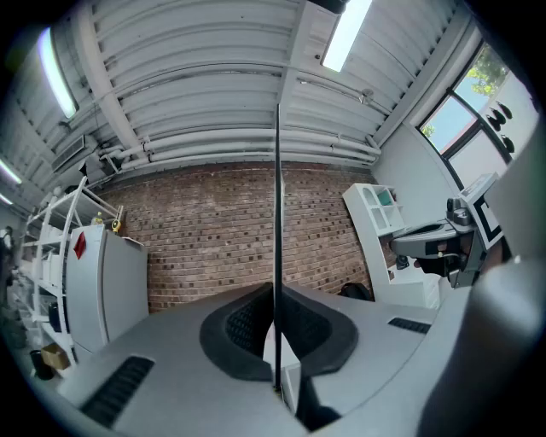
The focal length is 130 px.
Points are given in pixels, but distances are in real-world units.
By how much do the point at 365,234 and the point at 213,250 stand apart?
1615 millimetres

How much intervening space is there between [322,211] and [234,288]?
1.254 meters

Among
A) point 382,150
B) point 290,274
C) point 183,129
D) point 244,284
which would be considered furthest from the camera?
point 382,150

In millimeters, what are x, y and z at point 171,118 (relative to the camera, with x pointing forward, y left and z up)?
(1083, 1229, 1231)

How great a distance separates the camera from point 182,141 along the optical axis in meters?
1.069

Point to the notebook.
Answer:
(276, 212)

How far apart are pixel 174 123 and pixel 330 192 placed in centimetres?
222.6

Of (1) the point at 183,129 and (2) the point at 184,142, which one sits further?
(1) the point at 183,129

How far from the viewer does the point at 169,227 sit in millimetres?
1111

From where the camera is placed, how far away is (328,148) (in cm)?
157.3

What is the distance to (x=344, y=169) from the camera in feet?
6.257

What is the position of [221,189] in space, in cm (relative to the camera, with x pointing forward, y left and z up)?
(137.9, 57.0, 33.8)

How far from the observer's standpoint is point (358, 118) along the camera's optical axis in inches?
59.12

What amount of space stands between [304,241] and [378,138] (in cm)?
235.4

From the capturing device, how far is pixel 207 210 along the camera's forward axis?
1.254 meters

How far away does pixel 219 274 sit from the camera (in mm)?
1041

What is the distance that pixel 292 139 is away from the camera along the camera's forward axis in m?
1.415

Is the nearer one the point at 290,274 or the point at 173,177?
the point at 290,274
